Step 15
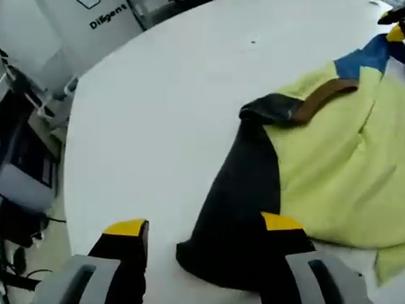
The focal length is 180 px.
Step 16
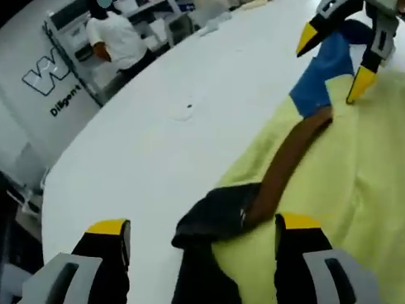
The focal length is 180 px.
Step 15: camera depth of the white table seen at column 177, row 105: 0.274 metres.
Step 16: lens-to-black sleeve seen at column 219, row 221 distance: 0.133 metres.
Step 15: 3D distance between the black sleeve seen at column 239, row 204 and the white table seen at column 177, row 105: 0.191 metres.
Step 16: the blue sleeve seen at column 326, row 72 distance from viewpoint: 0.185 metres.
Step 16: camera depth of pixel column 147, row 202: 0.211 metres.
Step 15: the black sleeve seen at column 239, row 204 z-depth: 0.145 metres.
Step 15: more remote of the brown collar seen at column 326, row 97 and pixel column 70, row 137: Pixel column 70, row 137.
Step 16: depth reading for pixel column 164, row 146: 0.272 metres.
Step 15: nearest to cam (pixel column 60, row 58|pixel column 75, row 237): Pixel column 75, row 237.
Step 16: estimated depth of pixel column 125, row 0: 1.317 metres.
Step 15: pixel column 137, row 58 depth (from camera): 0.462 metres.
